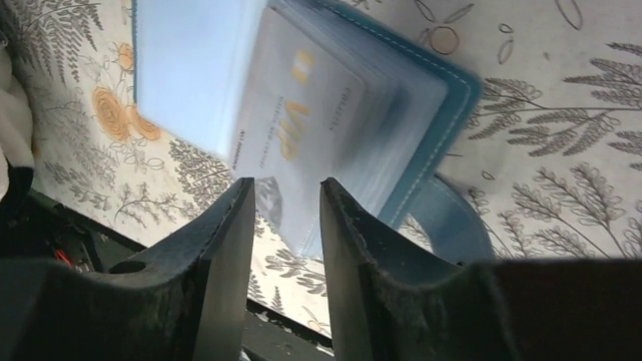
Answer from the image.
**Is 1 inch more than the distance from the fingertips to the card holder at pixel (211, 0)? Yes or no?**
No.

